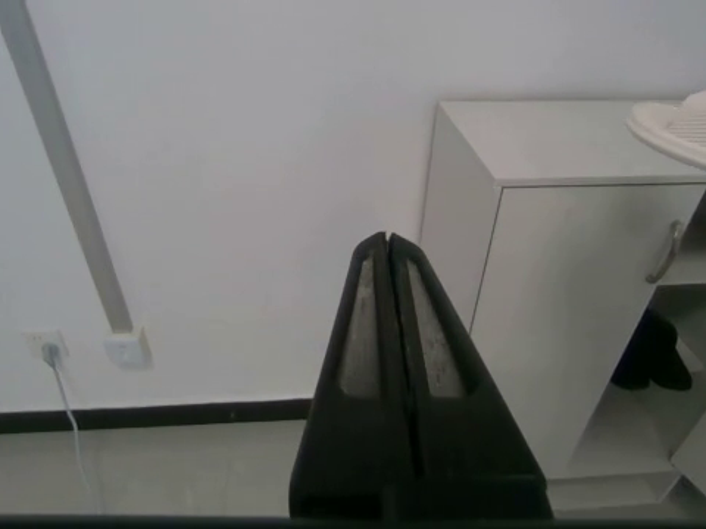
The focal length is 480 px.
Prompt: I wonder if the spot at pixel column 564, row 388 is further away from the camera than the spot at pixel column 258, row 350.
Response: no

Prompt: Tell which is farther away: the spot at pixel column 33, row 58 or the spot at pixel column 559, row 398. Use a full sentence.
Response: As for the spot at pixel column 33, row 58 and the spot at pixel column 559, row 398, the farther away is the spot at pixel column 559, row 398.

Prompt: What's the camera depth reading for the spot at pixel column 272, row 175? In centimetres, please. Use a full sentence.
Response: Along the camera's viewing axis, the spot at pixel column 272, row 175 is 74.0 cm out.

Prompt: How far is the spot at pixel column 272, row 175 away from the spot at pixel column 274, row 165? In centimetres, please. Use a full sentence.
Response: distance from the spot at pixel column 272, row 175 to the spot at pixel column 274, row 165 is roughly 1.7 cm

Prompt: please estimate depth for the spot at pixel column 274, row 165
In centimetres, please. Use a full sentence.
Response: The spot at pixel column 274, row 165 sits 73.1 cm from the camera.

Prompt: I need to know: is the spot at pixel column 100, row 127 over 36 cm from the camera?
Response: yes

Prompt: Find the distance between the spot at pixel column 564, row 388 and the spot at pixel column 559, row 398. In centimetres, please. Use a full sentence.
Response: From the spot at pixel column 564, row 388 to the spot at pixel column 559, row 398 it is 2.7 cm.

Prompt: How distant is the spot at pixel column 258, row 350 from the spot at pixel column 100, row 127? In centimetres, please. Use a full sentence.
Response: The estimated distance from the spot at pixel column 258, row 350 to the spot at pixel column 100, row 127 is 49.2 cm.

